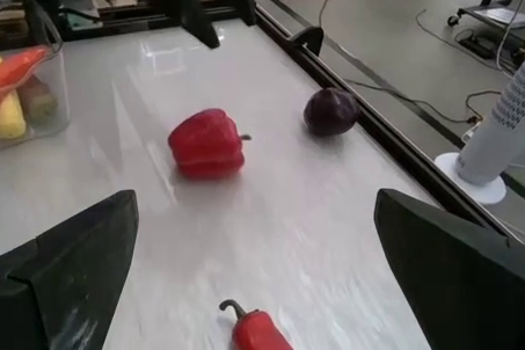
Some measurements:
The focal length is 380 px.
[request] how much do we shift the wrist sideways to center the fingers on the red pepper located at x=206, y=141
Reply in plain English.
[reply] In the left-right direction, the red pepper located at x=206, y=141 is displaced from the claw by 2.9 centimeters to the left.
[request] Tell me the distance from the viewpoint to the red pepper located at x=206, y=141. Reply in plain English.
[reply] The distance from the camera to the red pepper located at x=206, y=141 comes out to 40.3 centimeters.
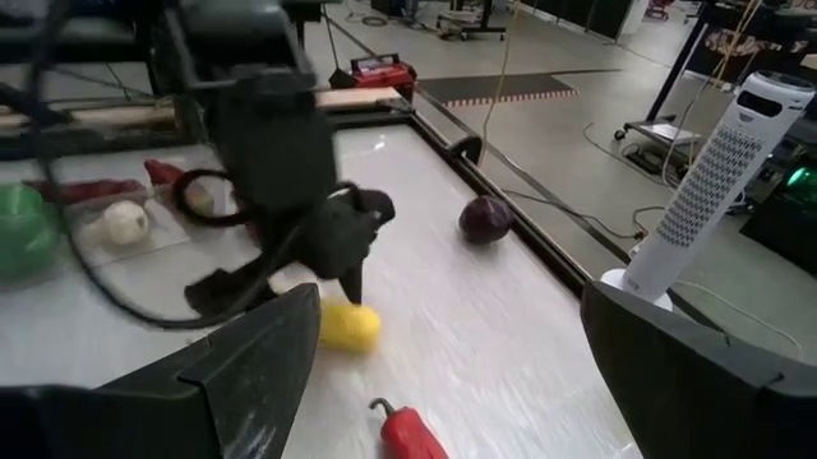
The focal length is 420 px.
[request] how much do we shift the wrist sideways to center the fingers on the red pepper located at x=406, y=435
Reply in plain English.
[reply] In the left-right direction, the red pepper located at x=406, y=435 is displaced from the claw by 1.7 centimeters to the left.
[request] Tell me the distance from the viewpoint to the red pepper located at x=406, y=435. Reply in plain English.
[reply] The distance from the camera to the red pepper located at x=406, y=435 comes out to 31.4 centimeters.
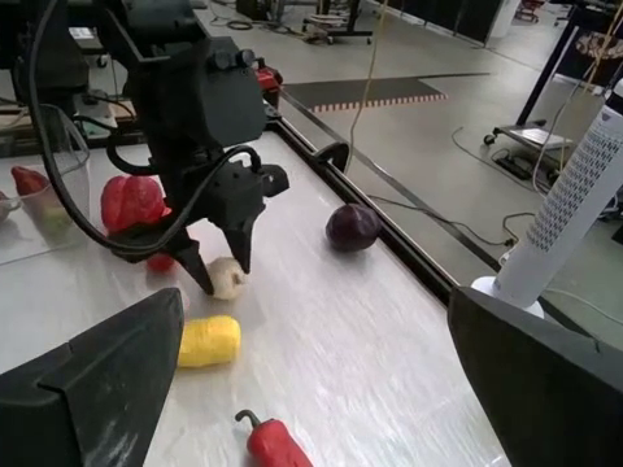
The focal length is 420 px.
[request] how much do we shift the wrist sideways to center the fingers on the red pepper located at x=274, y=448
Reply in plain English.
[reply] In the left-right direction, the red pepper located at x=274, y=448 is displaced from the claw by 1.4 centimeters to the left.
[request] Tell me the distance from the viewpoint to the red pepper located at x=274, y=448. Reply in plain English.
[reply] The distance from the camera to the red pepper located at x=274, y=448 comes out to 31.5 centimeters.
